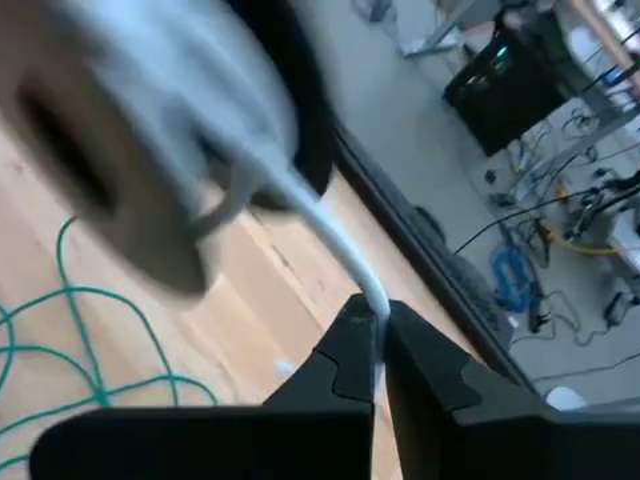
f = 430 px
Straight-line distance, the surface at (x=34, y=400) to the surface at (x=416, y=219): 363 mm.
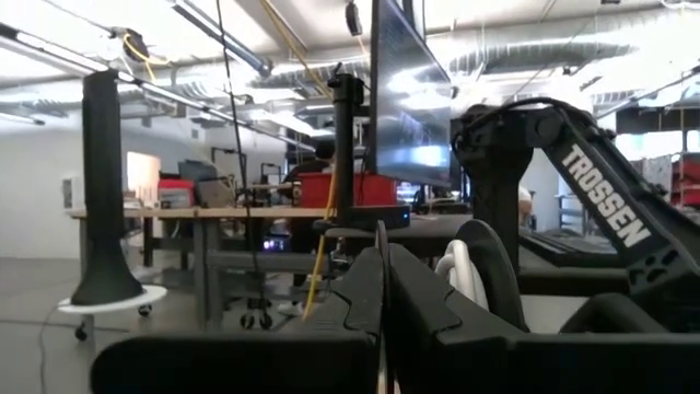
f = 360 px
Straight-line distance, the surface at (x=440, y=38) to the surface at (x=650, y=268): 4233 mm.
